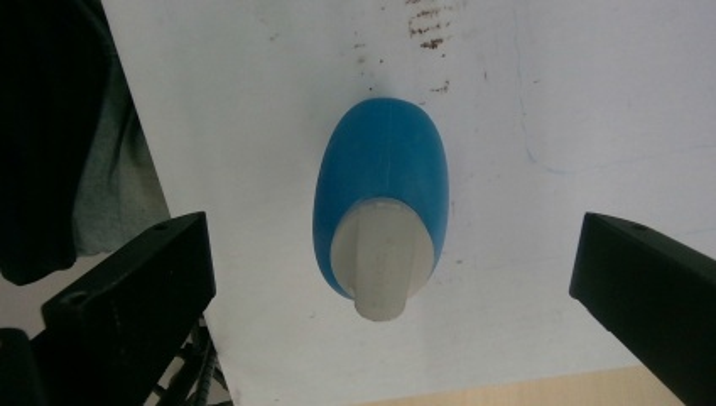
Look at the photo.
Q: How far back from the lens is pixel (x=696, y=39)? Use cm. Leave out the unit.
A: 26.7
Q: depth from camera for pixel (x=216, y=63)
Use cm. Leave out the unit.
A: 28.0
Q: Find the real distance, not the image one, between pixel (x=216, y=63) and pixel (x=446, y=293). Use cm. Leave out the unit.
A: 26.7
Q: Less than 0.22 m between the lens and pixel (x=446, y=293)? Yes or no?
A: No.
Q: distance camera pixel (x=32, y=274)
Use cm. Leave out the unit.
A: 40.7
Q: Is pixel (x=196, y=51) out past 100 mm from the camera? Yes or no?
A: Yes.
